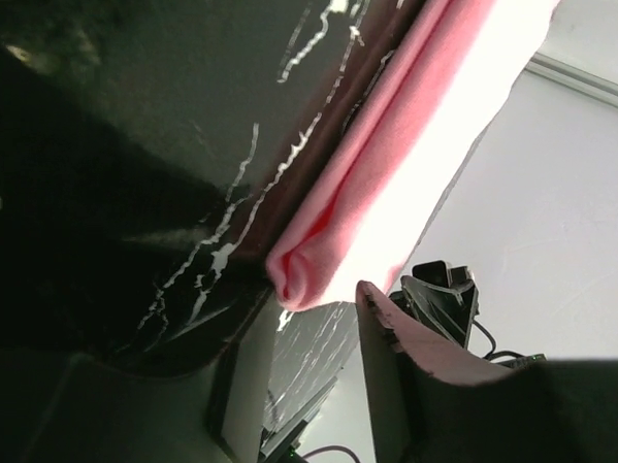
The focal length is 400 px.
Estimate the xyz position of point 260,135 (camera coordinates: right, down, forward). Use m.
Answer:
(-0.011, -0.022, 0.095)

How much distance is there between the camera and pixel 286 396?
0.341m

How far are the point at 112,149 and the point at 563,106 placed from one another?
875 millimetres

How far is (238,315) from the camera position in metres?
0.108

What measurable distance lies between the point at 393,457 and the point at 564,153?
32.13 inches

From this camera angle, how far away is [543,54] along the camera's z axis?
0.734m

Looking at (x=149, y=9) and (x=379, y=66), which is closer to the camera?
(x=149, y=9)

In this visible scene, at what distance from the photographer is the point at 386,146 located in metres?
0.134

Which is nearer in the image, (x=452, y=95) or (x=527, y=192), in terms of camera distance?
(x=452, y=95)

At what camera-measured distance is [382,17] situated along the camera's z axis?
11.7 centimetres

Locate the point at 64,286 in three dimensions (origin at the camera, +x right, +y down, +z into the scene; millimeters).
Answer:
(-41, 9, 67)

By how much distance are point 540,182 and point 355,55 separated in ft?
2.449

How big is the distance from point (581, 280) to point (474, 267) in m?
0.183

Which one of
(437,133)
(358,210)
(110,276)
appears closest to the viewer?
(110,276)

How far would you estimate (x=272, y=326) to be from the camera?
0.491 ft

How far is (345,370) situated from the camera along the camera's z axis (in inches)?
31.91

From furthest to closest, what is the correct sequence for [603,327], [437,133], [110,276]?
[603,327]
[437,133]
[110,276]

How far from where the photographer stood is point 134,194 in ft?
0.230

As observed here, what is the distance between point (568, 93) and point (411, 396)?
87.0 centimetres

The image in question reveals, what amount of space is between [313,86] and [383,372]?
0.239 feet

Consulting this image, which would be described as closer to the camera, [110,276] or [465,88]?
[110,276]

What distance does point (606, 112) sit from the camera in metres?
0.718

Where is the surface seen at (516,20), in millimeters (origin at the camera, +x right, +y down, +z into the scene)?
(96, -97, 183)
